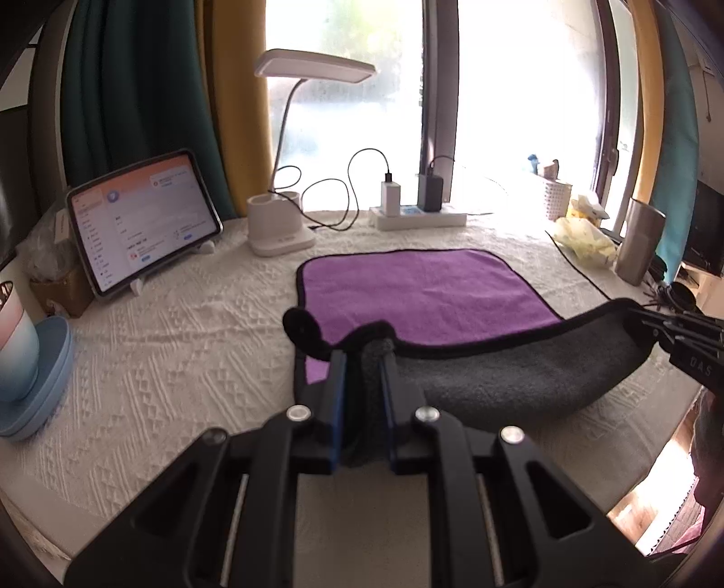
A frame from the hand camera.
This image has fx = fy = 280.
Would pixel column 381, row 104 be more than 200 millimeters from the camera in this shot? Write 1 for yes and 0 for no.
1
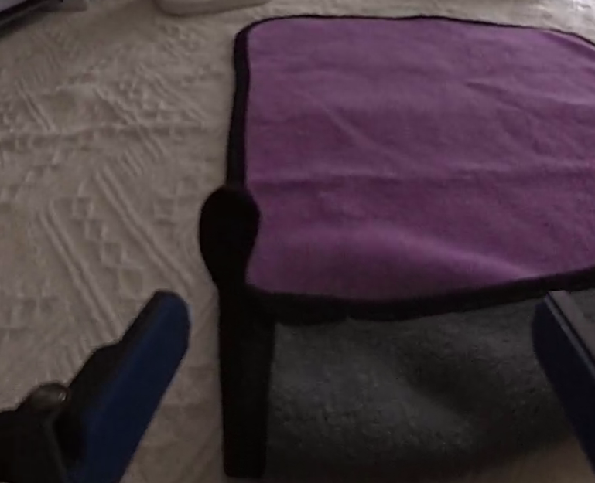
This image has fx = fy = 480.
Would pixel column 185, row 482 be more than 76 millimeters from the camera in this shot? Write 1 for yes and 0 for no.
1
